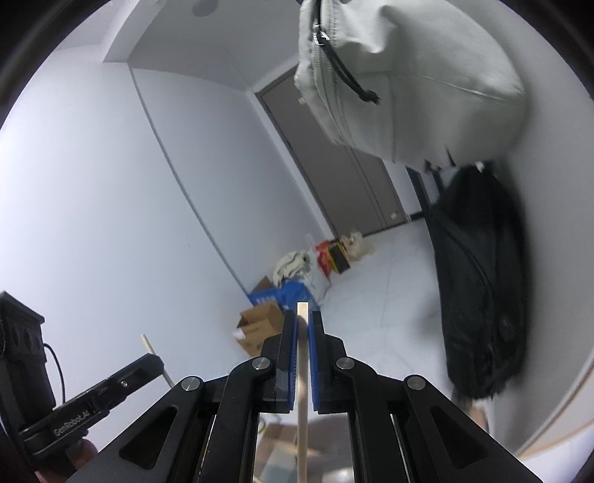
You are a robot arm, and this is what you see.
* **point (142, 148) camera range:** 1.01 m
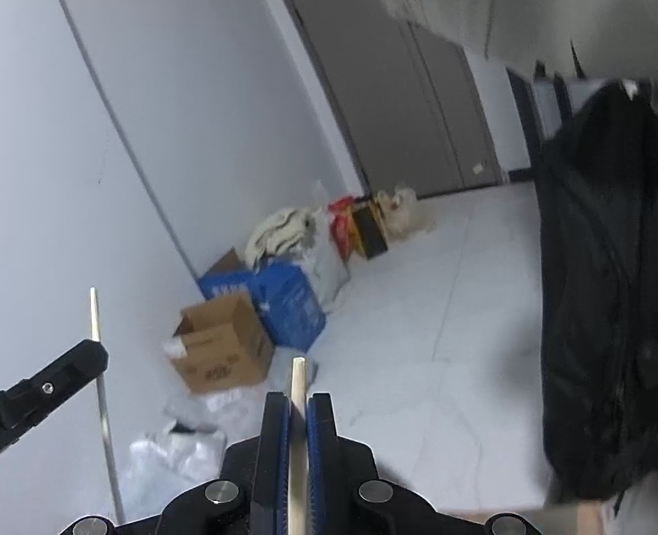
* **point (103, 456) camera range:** 1.01 m
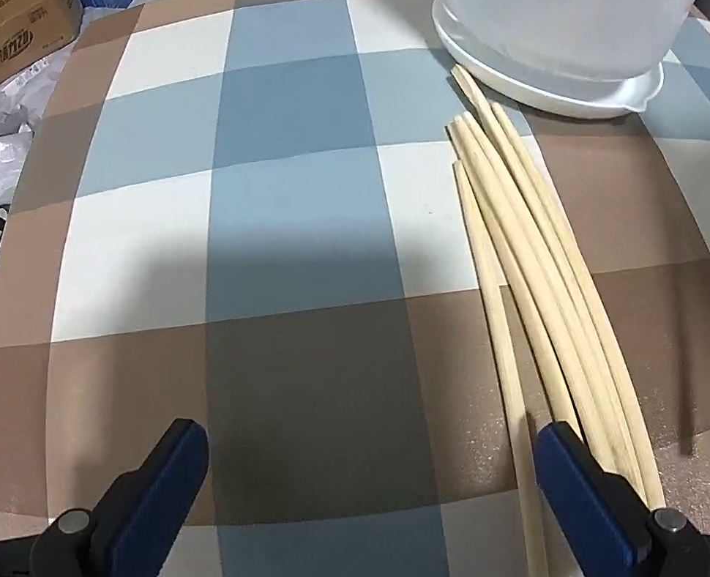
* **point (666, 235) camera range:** 0.15 m
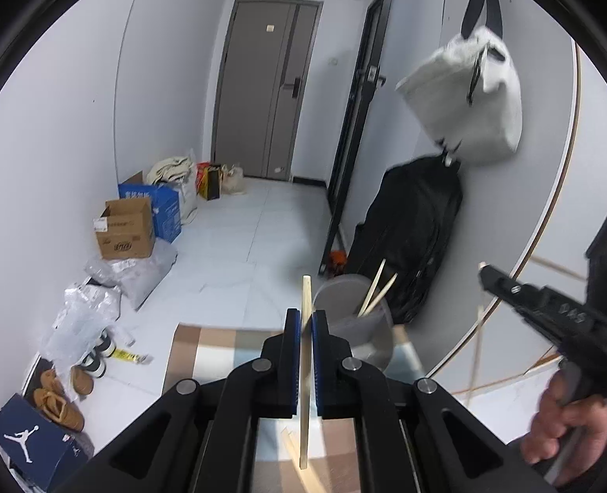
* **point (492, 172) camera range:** 0.35 m
